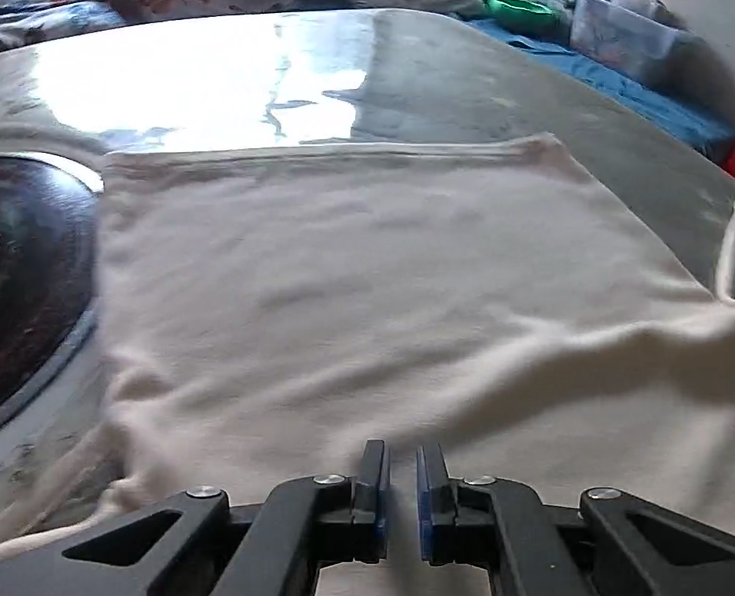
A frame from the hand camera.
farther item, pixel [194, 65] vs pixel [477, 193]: pixel [194, 65]
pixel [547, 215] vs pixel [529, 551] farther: pixel [547, 215]
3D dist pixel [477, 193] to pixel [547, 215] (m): 0.04
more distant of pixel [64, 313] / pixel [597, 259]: pixel [597, 259]
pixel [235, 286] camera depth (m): 0.22
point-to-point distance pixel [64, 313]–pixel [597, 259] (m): 0.24
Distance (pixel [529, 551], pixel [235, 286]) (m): 0.17
